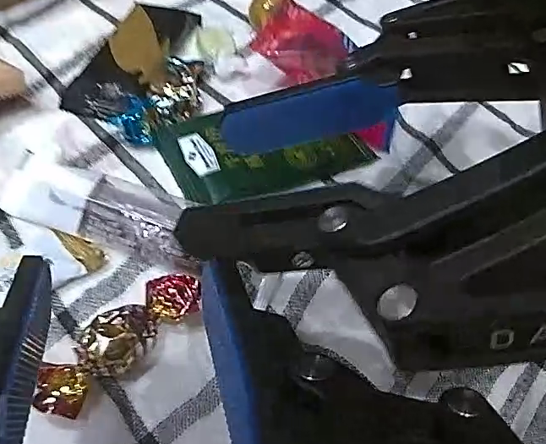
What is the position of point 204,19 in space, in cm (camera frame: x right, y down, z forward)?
(-3.6, -11.5, 27.9)

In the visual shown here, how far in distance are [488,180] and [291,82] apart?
15.8 centimetres

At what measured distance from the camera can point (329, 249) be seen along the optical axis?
4.24 inches

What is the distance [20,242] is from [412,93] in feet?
0.48

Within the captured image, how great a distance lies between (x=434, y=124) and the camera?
10.22 inches

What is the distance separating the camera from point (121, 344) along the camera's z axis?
0.492ft

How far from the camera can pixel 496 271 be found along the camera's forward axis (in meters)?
0.09

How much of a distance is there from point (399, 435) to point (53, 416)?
11.6cm

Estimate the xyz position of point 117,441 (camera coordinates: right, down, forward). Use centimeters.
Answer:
(-4.4, 7.1, 14.9)

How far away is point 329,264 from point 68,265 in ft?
0.34

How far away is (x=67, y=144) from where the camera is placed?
21.1 centimetres

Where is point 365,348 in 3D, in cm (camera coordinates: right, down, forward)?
(3.5, 4.6, 18.3)

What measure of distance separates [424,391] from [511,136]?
15.7cm

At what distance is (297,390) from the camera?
0.08m

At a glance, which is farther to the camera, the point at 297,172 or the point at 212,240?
the point at 297,172

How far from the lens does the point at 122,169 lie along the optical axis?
20.9 centimetres

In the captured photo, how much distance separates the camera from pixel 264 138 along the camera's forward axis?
0.539 feet

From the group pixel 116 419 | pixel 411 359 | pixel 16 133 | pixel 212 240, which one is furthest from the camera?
pixel 16 133

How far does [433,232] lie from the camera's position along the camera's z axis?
9.9 centimetres

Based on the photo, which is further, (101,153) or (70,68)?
(70,68)

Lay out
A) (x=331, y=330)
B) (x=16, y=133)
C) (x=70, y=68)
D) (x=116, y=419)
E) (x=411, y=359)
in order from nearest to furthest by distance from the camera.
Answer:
(x=411, y=359)
(x=116, y=419)
(x=331, y=330)
(x=16, y=133)
(x=70, y=68)

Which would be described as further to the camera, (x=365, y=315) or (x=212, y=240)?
(x=212, y=240)
